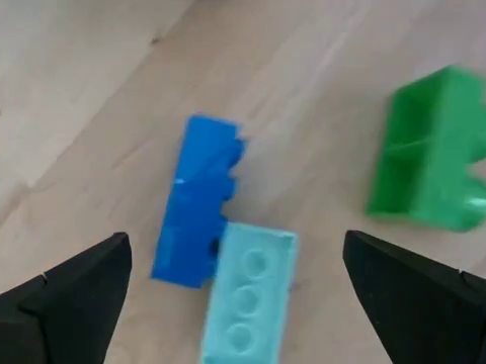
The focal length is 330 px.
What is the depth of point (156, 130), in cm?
15.9
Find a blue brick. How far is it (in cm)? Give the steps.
Pixel: (198, 200)
Endpoints: (179, 284), (219, 119)
Size in the image = √((219 - 179)² + (284 - 119)²) = 170 px
True size ≈ 6.7 cm
Depth = focal length × true size / size in the image = 330 × 6.7 / 170 = 13.0 cm
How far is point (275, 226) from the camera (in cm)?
15.8
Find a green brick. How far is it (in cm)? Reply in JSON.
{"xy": [435, 152], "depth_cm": 12.6}
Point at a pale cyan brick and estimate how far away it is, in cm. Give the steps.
Pixel: (248, 293)
Endpoints: (213, 291), (286, 305)
Size in the image = √((286 - 213)² + (305 - 291)²) = 74 px
True size ≈ 3.2 cm
Depth = focal length × true size / size in the image = 330 × 3.2 / 74 = 14.3 cm
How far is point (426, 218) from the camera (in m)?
0.126
